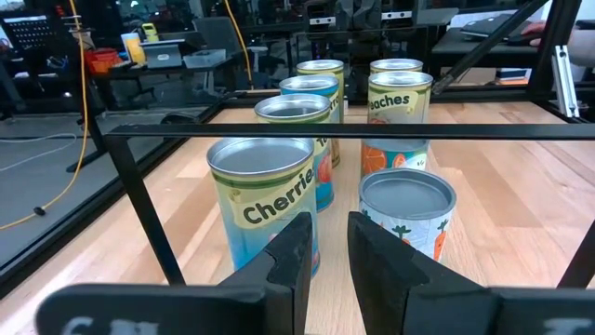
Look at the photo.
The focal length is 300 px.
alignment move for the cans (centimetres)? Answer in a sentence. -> Jog 9.3 cm right and 1.0 cm up.
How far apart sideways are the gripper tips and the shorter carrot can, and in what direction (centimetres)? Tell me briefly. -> Close to 6.3 cm right.
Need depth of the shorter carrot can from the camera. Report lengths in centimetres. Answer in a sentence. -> I'd estimate 20.3 cm.
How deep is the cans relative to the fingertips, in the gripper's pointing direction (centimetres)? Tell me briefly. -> 21.9 cm forward.
